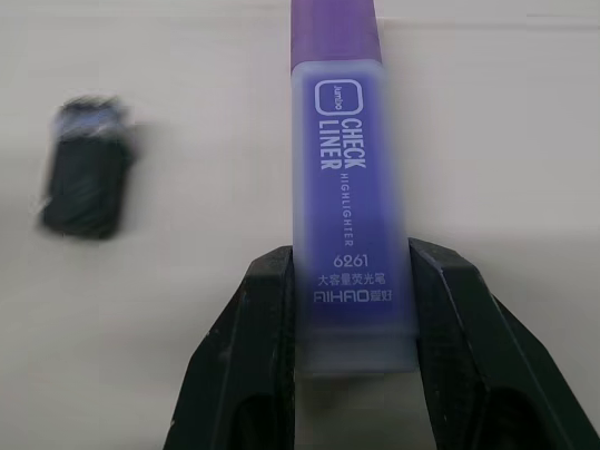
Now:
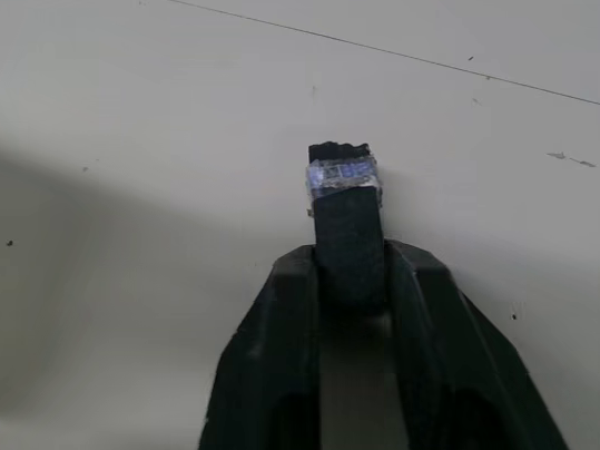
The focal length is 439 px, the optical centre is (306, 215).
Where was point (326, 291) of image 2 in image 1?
moved
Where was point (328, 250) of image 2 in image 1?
moved
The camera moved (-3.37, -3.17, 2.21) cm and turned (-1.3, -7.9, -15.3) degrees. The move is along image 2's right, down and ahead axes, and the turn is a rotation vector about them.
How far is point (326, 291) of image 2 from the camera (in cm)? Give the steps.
Same point in image 1: it moved, so can't triangulate
Estimated depth: about 8.9 cm
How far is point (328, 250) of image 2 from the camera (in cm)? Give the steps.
Same point in image 1: it moved, so can't triangulate
Estimated depth: about 9.1 cm
